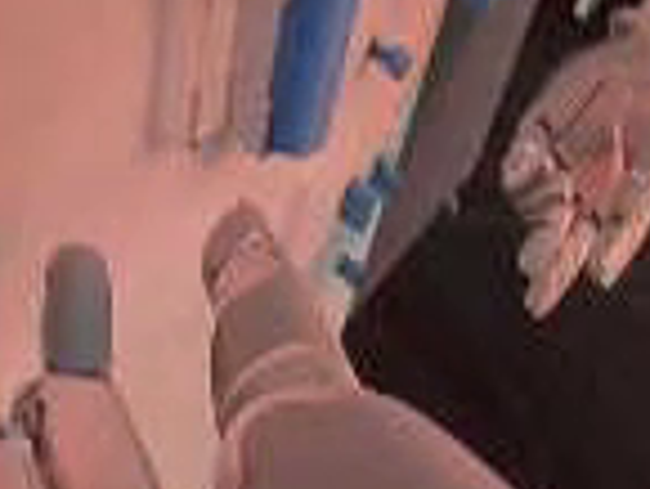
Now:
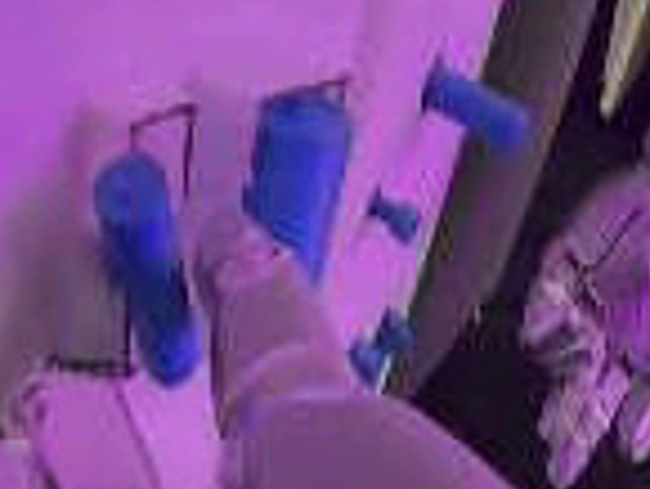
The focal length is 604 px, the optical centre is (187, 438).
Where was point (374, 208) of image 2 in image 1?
[372, 52]
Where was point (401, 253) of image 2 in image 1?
[395, 88]
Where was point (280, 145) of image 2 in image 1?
out of view
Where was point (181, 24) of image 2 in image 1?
out of view
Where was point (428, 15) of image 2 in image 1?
out of view
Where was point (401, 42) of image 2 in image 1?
out of view
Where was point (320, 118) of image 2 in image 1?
out of view
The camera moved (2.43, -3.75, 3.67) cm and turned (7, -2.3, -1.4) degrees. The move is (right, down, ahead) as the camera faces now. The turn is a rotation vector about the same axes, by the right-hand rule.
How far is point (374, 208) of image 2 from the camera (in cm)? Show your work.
In image 1: (372, 52)
Lens distortion: too large to triangulate
Estimated depth ≈ 23.4 cm
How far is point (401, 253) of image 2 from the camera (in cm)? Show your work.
In image 1: (395, 88)
Lens distortion: too large to triangulate
Estimated depth ≈ 30.2 cm
